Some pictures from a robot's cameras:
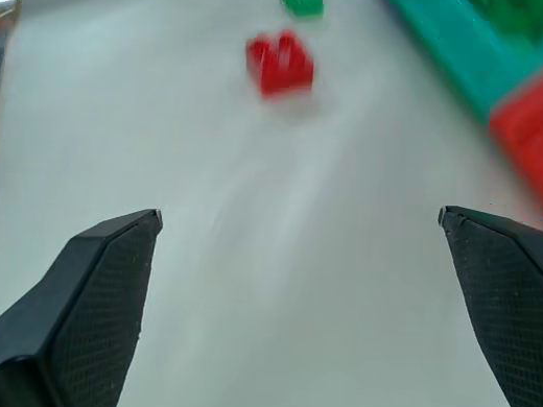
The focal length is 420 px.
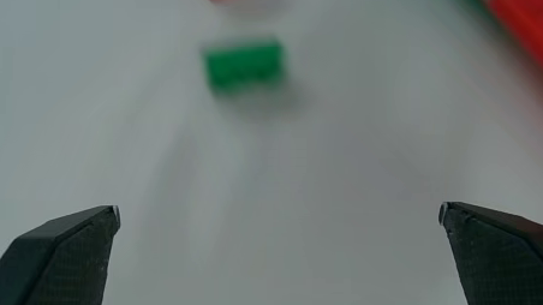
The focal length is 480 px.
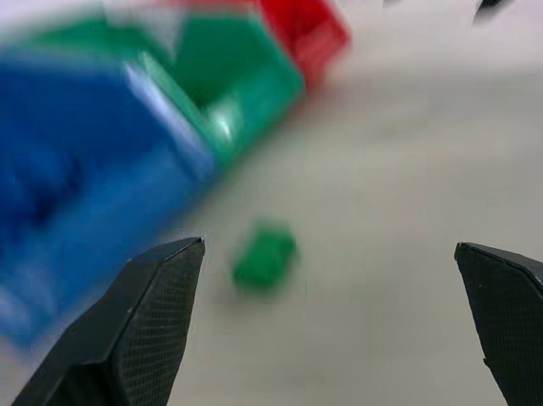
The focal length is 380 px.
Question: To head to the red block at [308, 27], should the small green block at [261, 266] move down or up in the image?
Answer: Up

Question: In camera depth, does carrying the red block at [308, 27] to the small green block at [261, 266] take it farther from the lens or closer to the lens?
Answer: Closer

